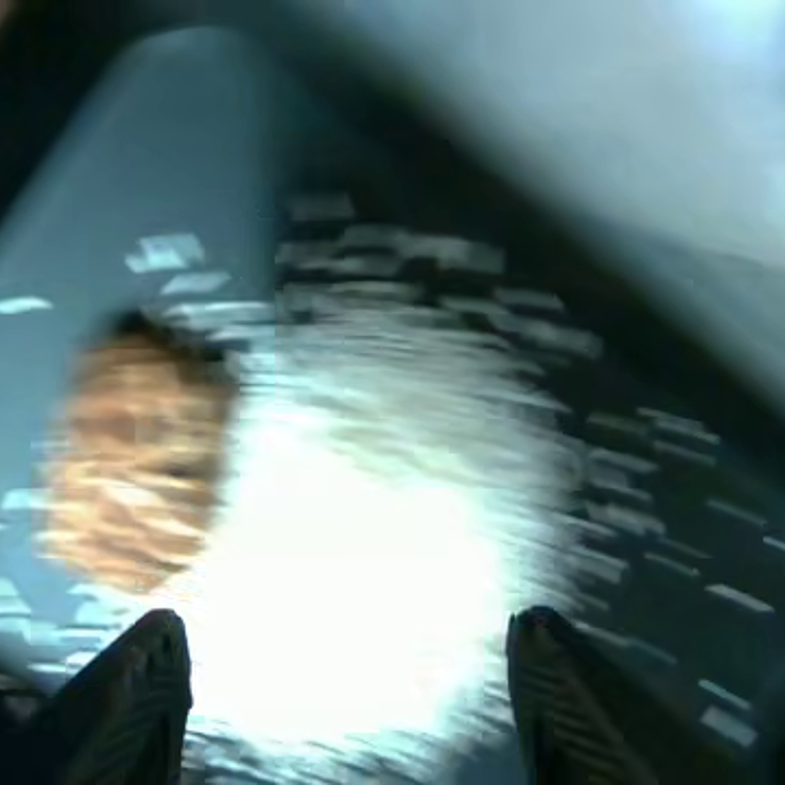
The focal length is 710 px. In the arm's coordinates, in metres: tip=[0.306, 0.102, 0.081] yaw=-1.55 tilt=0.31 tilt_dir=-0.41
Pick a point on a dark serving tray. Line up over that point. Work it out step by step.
Dark serving tray: pixel (149, 118)
Where the gripper would land: (302, 471)
Offset right in the picture ≈ -0.034 m
Offset up in the picture ≈ 0.083 m
Picture right, in the arm's axes = (cos(yaw), sin(yaw)) = (cos(-1.55), sin(-1.55)) = (0.021, -1.000)
Picture up, in the arm's axes = (-sin(yaw), cos(yaw)) = (1.000, 0.021)
Move = offset right × picture right + offset up × picture up = -0.034 × (0.021, -1.000) + 0.083 × (1.000, 0.021) = (0.082, 0.036) m
Goal = tip + move = (0.306, 0.102) + (0.082, 0.036) = (0.388, 0.138) m
Length of the move = √(0.082² + 0.036²) = 0.090 m
Lined up before moving (within 0.02 m)? 0.090 ≥ 0.02, so no
